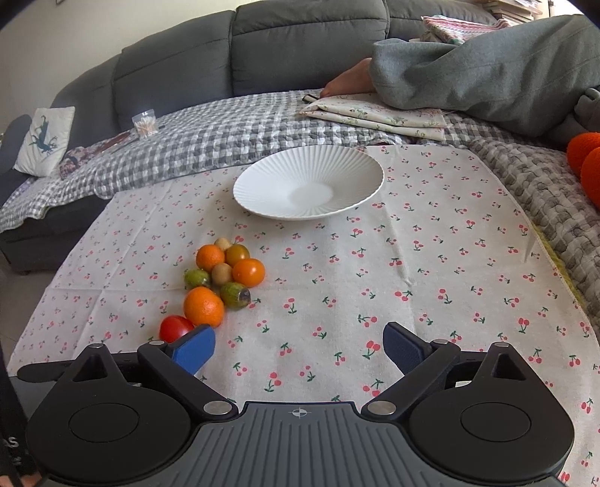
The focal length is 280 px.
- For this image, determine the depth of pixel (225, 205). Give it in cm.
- 43.8 cm
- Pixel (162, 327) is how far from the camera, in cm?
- 24.8 cm
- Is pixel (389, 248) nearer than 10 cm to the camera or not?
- no
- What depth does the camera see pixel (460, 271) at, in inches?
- 10.7 in
